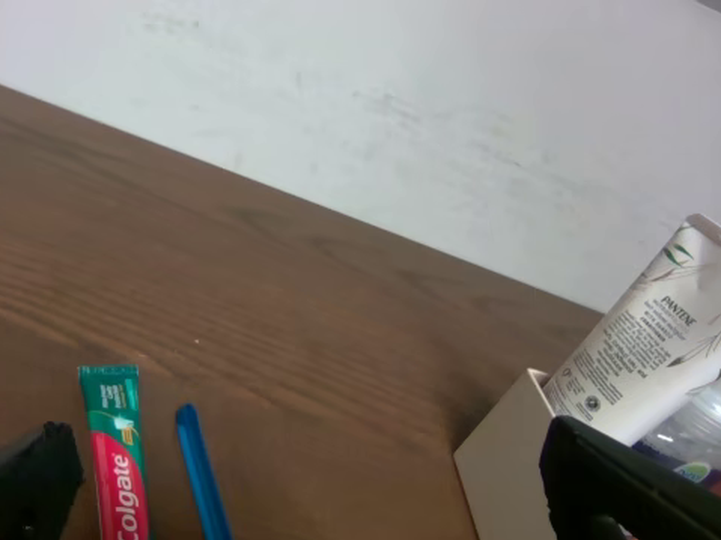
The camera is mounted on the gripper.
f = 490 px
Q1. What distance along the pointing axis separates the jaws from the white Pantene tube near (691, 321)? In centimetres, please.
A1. 13.6 cm.

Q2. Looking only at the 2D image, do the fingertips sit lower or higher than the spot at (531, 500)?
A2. Higher.

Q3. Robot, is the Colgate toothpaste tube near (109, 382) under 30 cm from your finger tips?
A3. Yes.

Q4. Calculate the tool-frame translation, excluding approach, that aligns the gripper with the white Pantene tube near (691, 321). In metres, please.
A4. Right 0.197 m, down 0.056 m.

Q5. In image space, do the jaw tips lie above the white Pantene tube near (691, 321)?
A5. No.

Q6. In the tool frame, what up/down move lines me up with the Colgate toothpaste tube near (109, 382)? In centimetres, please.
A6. Down 11.0 cm.

